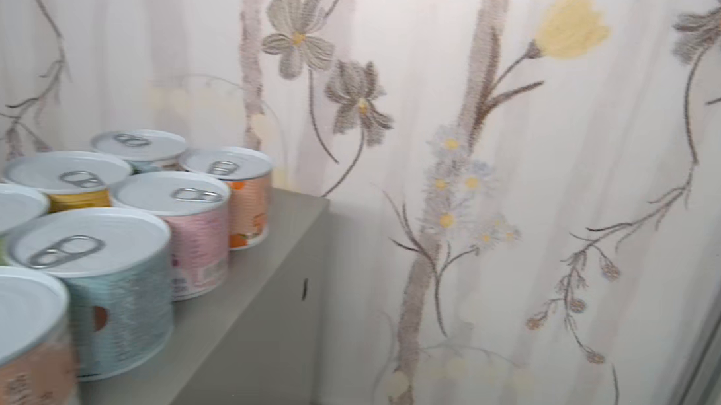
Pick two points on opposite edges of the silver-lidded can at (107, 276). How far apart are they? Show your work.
True size ≈ 9.3 cm
Edges: (68, 212), (155, 354)
Size in pixels = √((155 − 68)² + (354 − 212)²) = 167 px
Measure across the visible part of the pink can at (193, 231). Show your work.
True size ≈ 9.0 cm
Edges: (155, 172), (224, 278)
Size in pixels = √((224 − 155)² + (278 − 172)²) = 126 px
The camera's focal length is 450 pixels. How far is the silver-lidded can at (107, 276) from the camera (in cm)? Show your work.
Distance from the camera = focal length × true size / size in pixels = 450 × 9.3 / 167 = 25.1 cm
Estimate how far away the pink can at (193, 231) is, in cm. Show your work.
Distance from the camera = focal length × true size / size in pixels = 450 × 9.0 / 126 = 32.1 cm
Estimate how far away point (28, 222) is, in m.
0.250
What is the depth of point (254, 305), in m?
0.329
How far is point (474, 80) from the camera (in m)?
0.552
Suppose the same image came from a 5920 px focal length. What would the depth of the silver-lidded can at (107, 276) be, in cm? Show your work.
Distance from the camera = focal length × true size / size in pixels = 5920 × 9.3 / 167 = 329.7 cm
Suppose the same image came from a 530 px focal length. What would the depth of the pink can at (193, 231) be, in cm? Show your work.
Distance from the camera = focal length × true size / size in pixels = 530 × 9.0 / 126 = 37.9 cm
